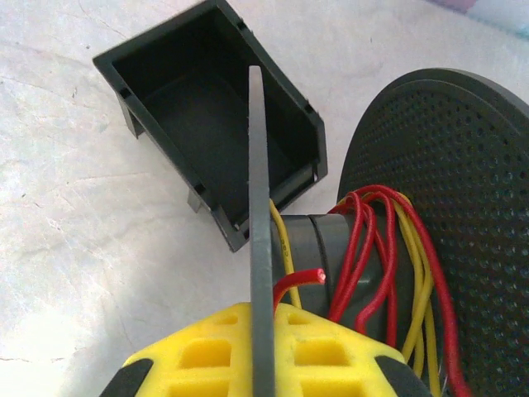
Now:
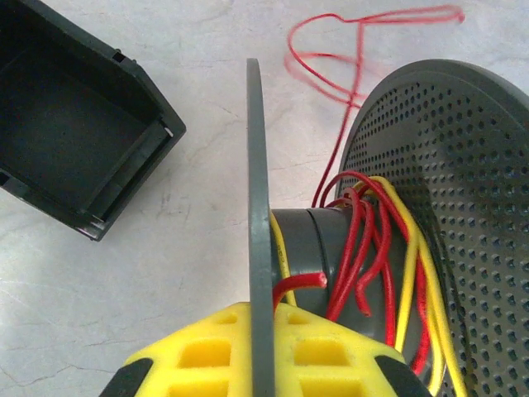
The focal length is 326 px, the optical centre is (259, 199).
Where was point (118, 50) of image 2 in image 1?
[308, 102]
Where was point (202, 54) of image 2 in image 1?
[345, 106]
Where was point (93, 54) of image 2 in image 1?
[287, 98]
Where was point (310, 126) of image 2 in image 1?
hidden
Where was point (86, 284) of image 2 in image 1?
[205, 282]
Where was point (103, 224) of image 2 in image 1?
[244, 240]
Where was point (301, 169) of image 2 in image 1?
hidden
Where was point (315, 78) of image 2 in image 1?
hidden
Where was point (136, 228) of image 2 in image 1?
hidden
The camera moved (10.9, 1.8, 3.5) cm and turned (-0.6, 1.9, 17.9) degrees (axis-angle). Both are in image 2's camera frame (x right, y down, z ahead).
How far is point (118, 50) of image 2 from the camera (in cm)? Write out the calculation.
In image 1: (308, 102)
Lens distortion: small
Without the rotation = (308, 102) rotated by (0.6, -1.9, -17.9) degrees = (265, 90)
Parallax in x = 265 - 118 = 147 px
Pixels from centre = 265 - 259 = 6 px
Depth = (focal length * move right - pixels from centre * move ahead) / parallax = (326 * 10.9 - 6 * 3.5) / 147 = (3553.4 - 21) / 147 = 3532.4 / 147 = 24.0 cm
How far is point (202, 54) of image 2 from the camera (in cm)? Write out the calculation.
In image 1: (345, 106)
Lens distortion: small
Without the rotation = (345, 106) rotated by (0.6, -1.9, -17.9) degrees = (301, 83)
Parallax in x = 301 - 202 = 99 px
Pixels from centre = 301 - 259 = 42 px
Depth = (focal length * move right - pixels from centre * move ahead) / parallax = (326 * 10.9 - 42 * 3.5) / 99 = (3553.4 - 147) / 99 = 3406.4 / 99 = 34.4 cm
